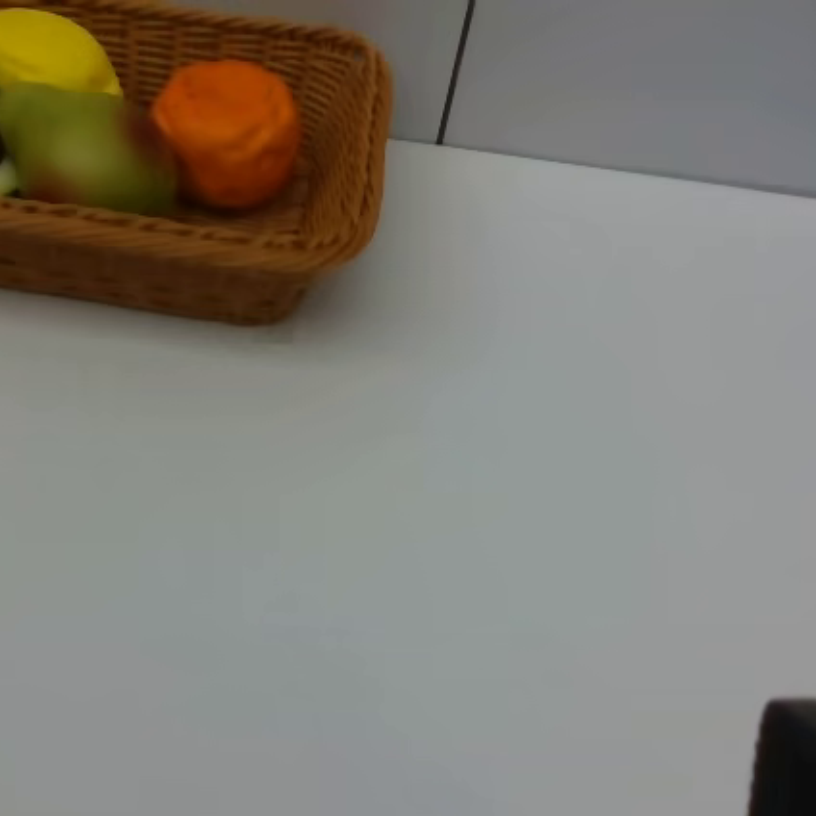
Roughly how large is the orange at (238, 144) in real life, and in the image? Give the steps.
Physical size ≈ 7.2 cm
Edge pixels: (205, 62), (262, 203)
Apparent size = sqrt((262 - 205)^2 + (203 - 62)^2) = 152 px
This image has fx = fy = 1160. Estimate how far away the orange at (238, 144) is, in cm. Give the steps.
Distance = focal length * physical size / apparent size = 1160 * 7.2 / 152 = 54.9 cm
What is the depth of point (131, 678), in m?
0.42
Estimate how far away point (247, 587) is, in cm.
45.1
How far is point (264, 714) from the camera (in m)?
0.41
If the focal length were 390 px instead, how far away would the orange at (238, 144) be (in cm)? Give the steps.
Distance = focal length * physical size / apparent size = 390 * 7.2 / 152 = 18.5 cm
